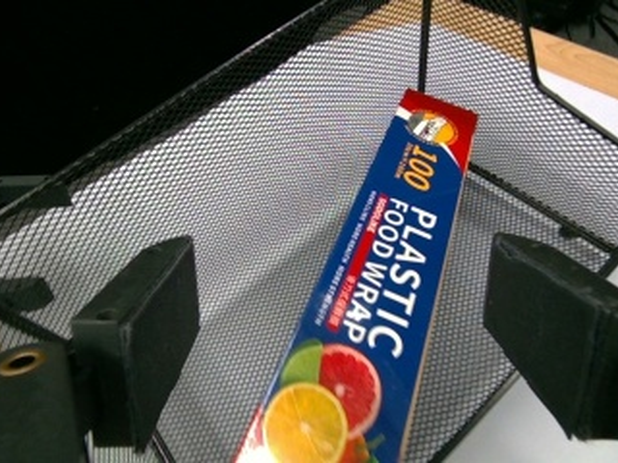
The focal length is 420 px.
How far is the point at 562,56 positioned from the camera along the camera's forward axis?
0.434 metres

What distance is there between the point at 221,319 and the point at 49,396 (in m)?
0.254

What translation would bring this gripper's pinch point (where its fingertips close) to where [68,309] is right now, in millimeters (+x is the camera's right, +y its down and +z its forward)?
(-155, 41, 141)

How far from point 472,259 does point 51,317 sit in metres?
0.273

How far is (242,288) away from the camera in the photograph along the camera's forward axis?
0.315 meters

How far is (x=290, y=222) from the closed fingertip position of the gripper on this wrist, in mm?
231

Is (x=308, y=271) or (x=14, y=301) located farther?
(x=308, y=271)

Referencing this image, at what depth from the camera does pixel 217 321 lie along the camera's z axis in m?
0.303

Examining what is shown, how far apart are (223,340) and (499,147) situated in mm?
240

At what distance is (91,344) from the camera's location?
64 mm

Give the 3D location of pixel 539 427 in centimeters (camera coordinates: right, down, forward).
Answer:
(13.1, 11.1, 23.7)

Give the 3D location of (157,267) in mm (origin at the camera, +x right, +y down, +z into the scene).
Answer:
(-30, 7, 82)

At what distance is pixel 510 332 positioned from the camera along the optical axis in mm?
90

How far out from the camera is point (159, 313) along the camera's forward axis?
0.247 feet

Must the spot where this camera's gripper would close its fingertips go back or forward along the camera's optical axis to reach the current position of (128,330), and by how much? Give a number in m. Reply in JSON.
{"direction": "back", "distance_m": 0.048}

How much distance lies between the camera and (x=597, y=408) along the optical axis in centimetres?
6.8

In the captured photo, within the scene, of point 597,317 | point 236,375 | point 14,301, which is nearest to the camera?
point 597,317

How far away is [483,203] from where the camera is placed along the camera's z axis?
0.316 m

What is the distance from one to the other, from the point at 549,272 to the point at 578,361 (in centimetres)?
1.6

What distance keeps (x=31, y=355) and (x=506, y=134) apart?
30.4 cm

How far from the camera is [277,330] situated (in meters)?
0.292

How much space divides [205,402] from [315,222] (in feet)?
0.510

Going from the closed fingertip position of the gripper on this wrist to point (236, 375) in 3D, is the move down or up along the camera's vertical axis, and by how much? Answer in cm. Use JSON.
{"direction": "down", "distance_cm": 8.9}

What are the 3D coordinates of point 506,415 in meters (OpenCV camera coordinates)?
(0.115, 0.107, 0.242)

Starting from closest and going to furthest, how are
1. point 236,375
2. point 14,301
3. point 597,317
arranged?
point 597,317
point 14,301
point 236,375

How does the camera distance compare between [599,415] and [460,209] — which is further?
[460,209]

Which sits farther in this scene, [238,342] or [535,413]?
[238,342]
